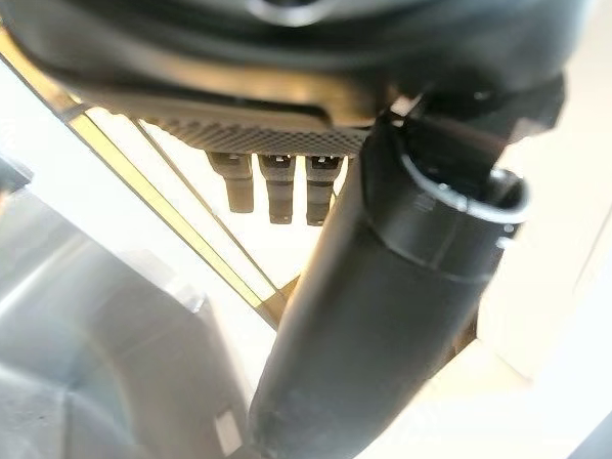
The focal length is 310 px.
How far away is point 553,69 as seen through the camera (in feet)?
0.147

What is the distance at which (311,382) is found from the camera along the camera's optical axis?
67 mm

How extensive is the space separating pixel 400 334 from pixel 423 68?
0.149ft

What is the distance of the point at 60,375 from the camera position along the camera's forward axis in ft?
1.424

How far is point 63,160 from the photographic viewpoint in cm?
32.0

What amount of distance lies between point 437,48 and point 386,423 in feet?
0.245

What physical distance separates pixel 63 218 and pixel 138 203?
71 mm

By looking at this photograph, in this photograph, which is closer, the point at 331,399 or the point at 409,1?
the point at 409,1

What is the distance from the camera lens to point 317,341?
0.208 feet

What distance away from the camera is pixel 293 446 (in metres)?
0.075

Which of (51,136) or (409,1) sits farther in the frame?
(51,136)

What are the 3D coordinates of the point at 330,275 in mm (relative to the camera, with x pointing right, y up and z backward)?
(5, -9, -59)

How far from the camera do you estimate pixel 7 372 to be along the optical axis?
1.284ft

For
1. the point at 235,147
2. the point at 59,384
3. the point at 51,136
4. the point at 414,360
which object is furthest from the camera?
the point at 59,384

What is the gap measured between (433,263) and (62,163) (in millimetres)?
377

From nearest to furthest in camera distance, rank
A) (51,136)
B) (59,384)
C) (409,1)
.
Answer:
(409,1)
(51,136)
(59,384)

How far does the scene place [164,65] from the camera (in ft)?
0.150

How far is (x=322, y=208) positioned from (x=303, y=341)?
0.336 feet

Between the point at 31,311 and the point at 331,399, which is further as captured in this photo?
the point at 31,311

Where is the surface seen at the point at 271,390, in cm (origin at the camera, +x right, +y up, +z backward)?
(-0.8, -4.0, -7.6)

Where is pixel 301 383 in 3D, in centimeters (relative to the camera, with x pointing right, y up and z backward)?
(-0.1, -3.5, -6.9)

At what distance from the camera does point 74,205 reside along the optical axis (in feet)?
1.118
